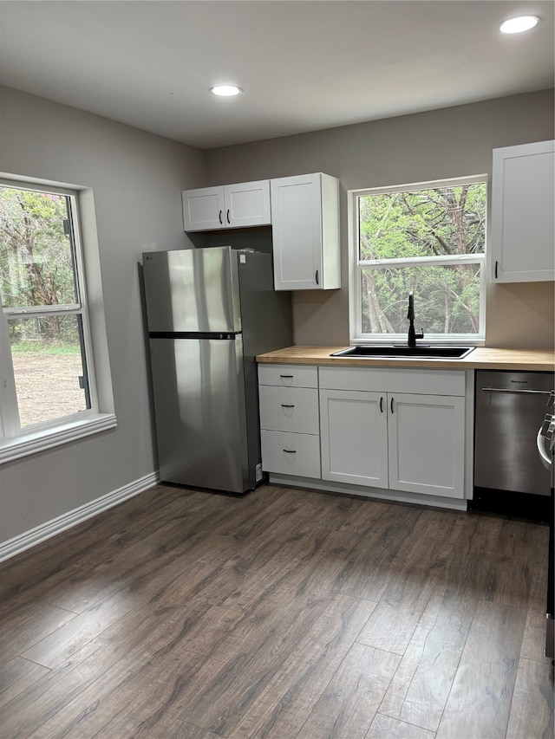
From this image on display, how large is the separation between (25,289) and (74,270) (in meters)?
0.39

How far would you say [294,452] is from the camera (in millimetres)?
3658

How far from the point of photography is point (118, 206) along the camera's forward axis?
3.52m

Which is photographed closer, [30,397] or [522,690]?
[522,690]

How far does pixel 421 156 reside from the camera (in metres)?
3.61

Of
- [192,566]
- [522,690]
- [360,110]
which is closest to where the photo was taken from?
[522,690]

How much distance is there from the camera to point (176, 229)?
160 inches

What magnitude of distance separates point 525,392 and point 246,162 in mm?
2584

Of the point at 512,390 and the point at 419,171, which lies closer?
the point at 512,390

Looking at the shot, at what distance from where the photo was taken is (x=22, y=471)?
2.97 metres

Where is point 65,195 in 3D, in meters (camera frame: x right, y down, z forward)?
(-1.26, -1.03, 3.29)

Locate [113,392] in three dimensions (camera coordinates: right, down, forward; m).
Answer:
(-1.05, 0.15, 3.54)

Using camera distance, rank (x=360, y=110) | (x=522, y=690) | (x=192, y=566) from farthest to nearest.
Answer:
(x=360, y=110) → (x=192, y=566) → (x=522, y=690)

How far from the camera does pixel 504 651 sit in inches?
79.4

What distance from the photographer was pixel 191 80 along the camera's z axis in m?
2.79

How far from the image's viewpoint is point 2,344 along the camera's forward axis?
2930mm

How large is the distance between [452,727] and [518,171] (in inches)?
106

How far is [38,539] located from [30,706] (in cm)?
131

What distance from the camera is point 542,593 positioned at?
2346 millimetres

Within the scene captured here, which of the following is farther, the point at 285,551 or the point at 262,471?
the point at 262,471

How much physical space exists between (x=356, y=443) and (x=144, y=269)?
178 centimetres

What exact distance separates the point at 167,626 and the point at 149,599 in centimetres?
23

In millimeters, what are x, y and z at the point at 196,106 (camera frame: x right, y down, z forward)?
(-471, -1527, 3229)
